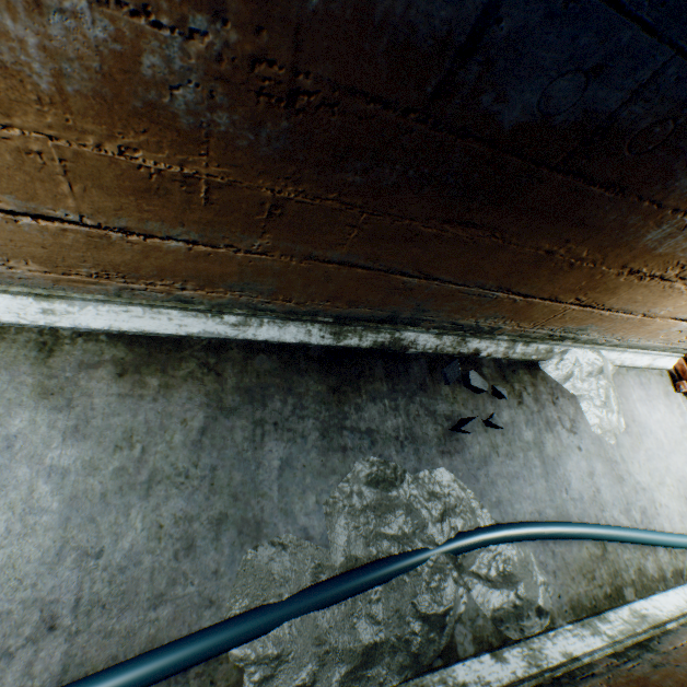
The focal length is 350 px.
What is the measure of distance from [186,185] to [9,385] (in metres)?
1.12

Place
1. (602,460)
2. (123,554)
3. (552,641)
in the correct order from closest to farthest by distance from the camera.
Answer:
(123,554) < (552,641) < (602,460)

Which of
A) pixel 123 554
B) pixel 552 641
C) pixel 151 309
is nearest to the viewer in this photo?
pixel 123 554

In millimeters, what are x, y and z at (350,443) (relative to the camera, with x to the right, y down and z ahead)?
(37, 519, 1814)

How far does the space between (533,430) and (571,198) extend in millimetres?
1623

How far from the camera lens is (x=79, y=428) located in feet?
4.62

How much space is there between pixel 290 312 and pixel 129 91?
109cm

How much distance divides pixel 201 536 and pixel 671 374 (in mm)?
4062

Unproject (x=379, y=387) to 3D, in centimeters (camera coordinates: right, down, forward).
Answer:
(20, 25, 201)

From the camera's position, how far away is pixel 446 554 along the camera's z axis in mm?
1672

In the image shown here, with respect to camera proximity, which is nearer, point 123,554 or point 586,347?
point 123,554

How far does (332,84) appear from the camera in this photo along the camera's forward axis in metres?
0.81

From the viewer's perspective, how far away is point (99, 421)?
1.44 meters

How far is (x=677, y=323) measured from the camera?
2.43 meters

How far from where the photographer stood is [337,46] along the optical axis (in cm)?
74

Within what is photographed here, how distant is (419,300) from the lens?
5.85 ft

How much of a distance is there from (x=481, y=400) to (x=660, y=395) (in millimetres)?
2038

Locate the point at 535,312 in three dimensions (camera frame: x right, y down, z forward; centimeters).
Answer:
(112, -18, 205)

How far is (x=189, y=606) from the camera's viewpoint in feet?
4.31

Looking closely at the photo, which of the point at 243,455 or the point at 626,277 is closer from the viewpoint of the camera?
the point at 243,455

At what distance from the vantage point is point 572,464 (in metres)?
2.34

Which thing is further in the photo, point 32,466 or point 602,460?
point 602,460

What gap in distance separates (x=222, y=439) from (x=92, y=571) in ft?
2.04
